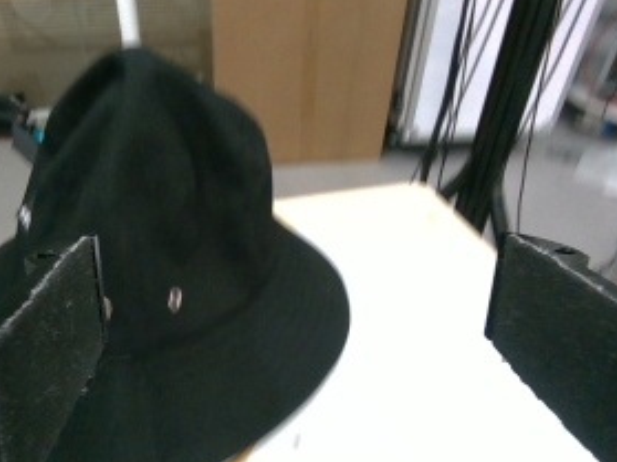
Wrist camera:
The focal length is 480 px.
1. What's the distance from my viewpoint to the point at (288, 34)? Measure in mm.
1893 millimetres
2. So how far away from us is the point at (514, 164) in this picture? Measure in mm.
2431 millimetres
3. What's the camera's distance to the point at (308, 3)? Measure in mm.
1845 millimetres
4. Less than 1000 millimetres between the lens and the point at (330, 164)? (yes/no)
No
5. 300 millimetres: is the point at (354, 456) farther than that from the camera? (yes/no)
Yes
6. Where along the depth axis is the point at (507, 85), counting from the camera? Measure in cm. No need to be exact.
136 centimetres
